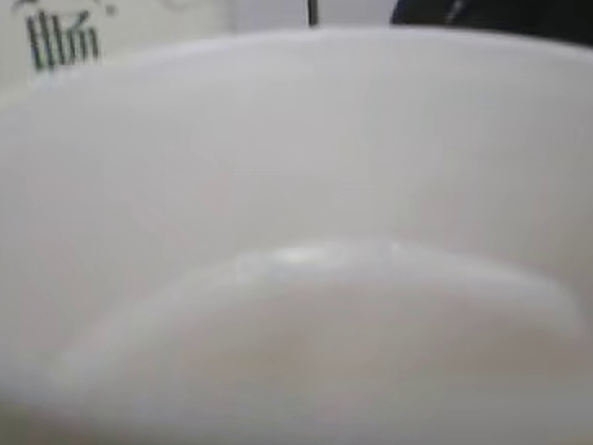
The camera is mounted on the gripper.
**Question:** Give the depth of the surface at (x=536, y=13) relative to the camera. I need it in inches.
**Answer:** About 6.4 inches.

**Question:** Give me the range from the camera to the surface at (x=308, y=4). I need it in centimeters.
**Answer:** It's about 33.1 centimeters away.

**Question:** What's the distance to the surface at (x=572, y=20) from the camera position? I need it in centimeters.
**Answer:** Close to 15.9 centimeters.

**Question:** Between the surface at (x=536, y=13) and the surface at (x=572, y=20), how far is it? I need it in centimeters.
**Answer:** It comes to 0.7 centimeters.

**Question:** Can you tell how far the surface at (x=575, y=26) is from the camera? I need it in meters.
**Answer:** Roughly 0.159 meters from the viewpoint.

